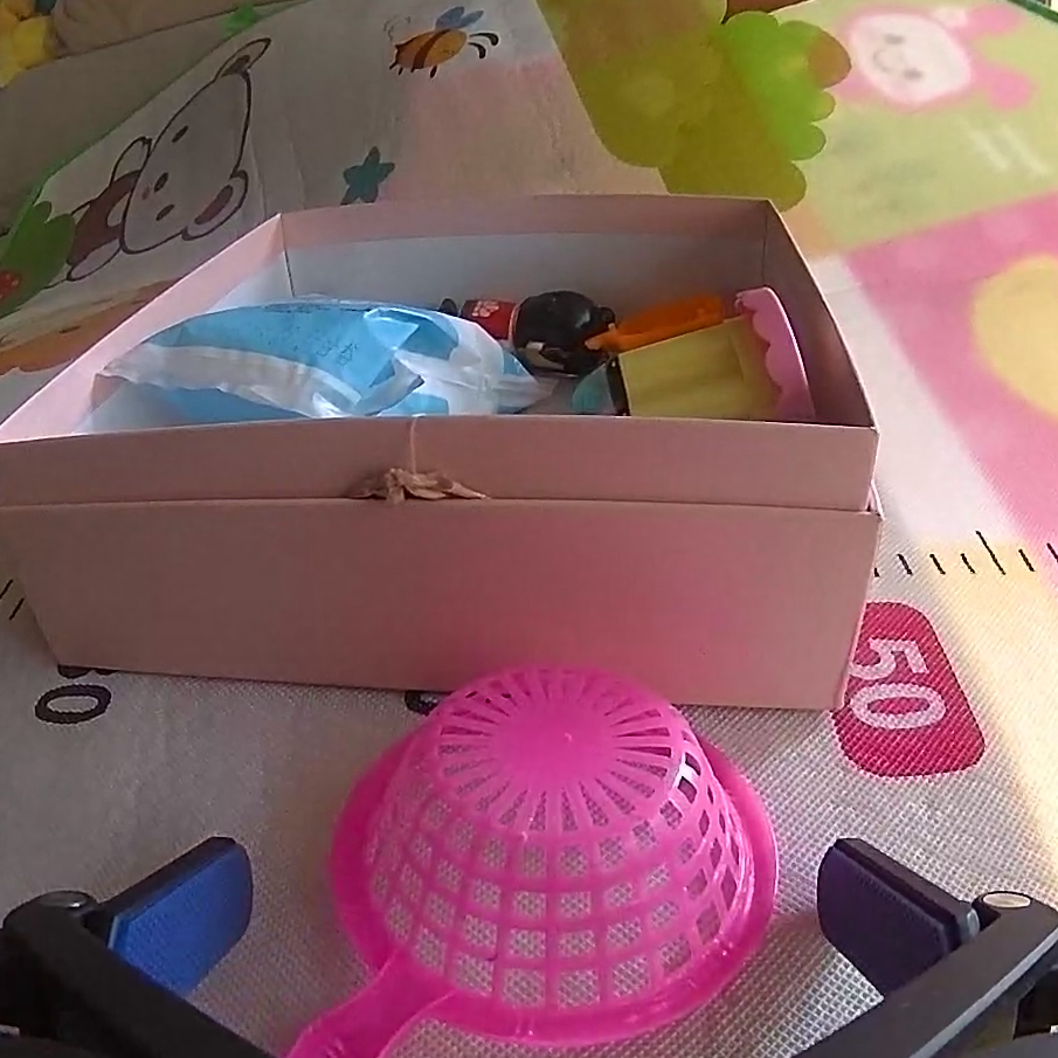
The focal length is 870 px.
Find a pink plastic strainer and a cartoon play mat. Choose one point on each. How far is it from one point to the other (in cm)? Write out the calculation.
Pink plastic strainer: at (557, 878), depth ≈ 11.0 cm
Cartoon play mat: at (1046, 761), depth ≈ 16.8 cm
Offset across the image ≈ 11.1 cm
Depth offset = 16.8 - 11.0 = 5.8 cm
Distance = √(offset across the image² + depth offset²) = √(11.1² + 5.8²) = 12.5 cm
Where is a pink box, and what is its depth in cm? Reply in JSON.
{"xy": [428, 574], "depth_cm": 17.4}
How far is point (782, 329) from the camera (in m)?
0.174
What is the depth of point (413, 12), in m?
0.509
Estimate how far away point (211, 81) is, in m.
0.625
